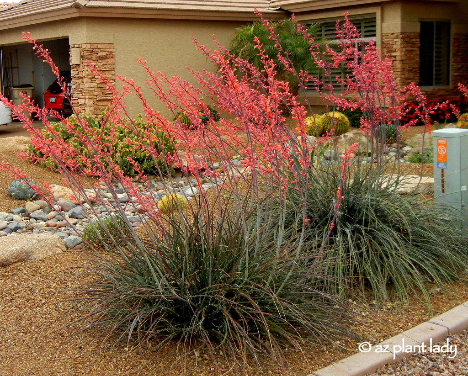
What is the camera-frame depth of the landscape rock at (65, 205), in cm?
847.7
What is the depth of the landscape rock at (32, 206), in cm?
853.1
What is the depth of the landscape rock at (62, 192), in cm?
903.1
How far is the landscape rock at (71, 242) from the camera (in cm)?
607.0
